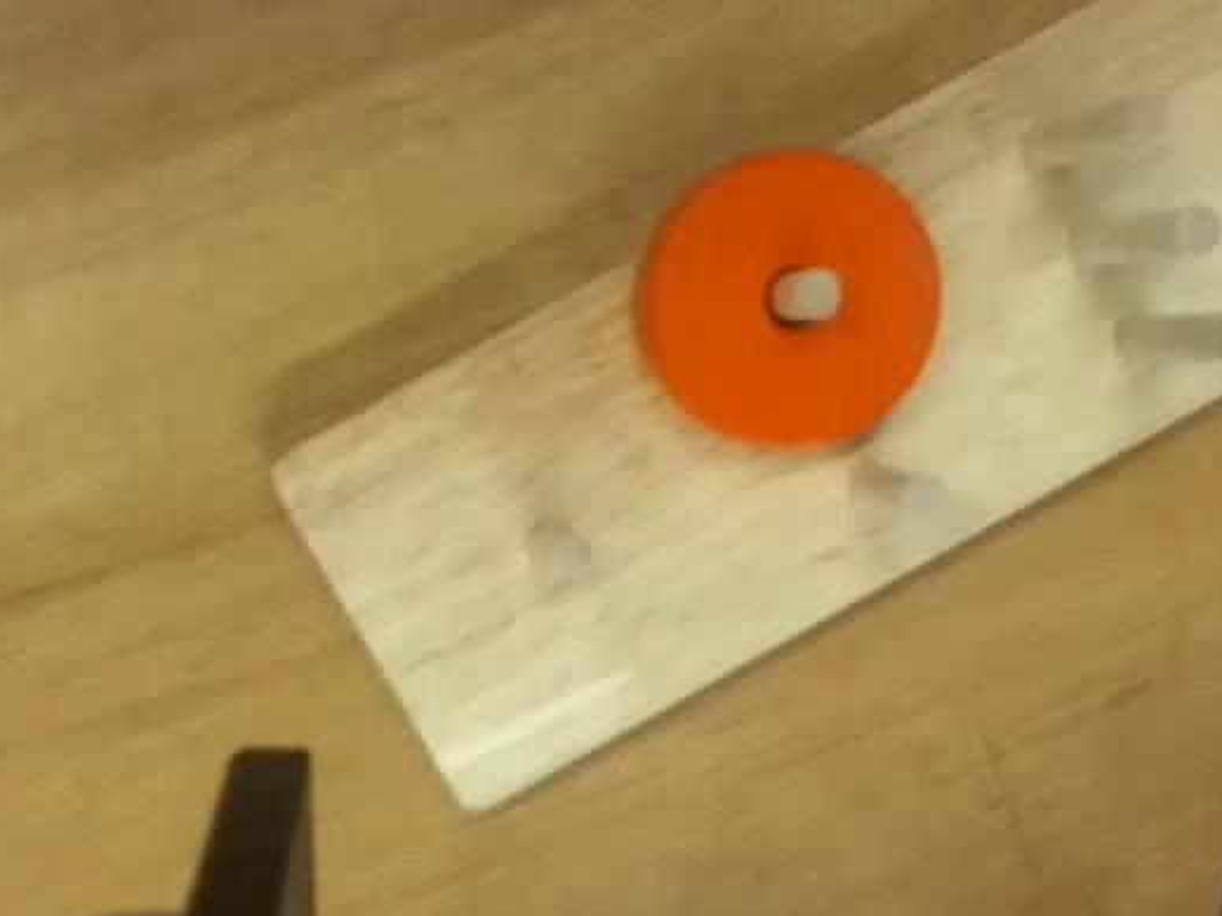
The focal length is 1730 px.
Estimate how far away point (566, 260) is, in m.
0.23
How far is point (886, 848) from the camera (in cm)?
24.5
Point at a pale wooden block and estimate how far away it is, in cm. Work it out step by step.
Pixel: (528, 434)
Opposite edges: (956, 78), (1155, 434)
Size in pixels = sqrt((1155 - 956)^2 + (434 - 78)^2) = 408 px
True size ≈ 5.4 cm
Depth = focal length * true size / size in pixels = 1730 * 5.4 / 408 = 22.9 cm
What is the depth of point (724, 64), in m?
0.23
